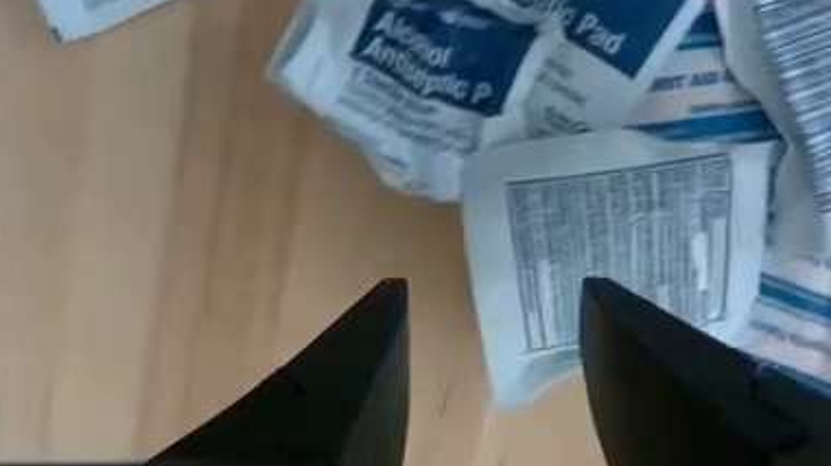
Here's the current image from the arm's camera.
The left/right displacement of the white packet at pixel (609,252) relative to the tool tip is 1.8cm right.
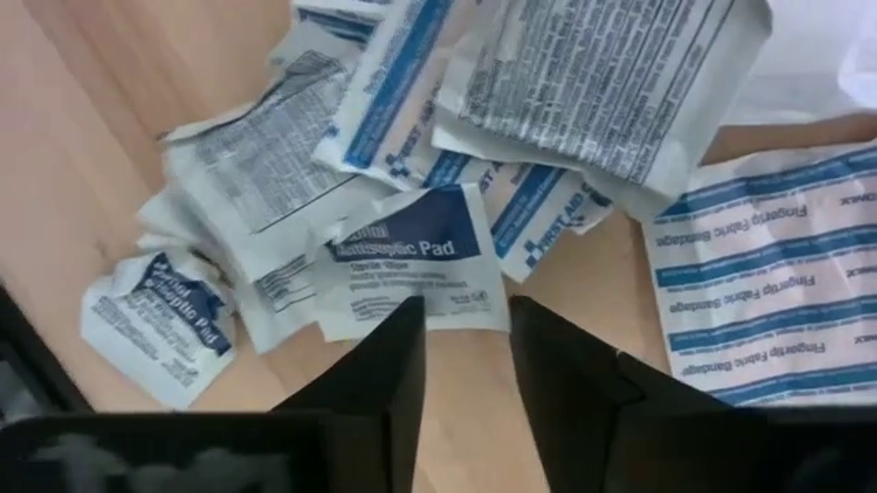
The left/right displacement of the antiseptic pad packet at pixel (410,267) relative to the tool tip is 1.6cm left.
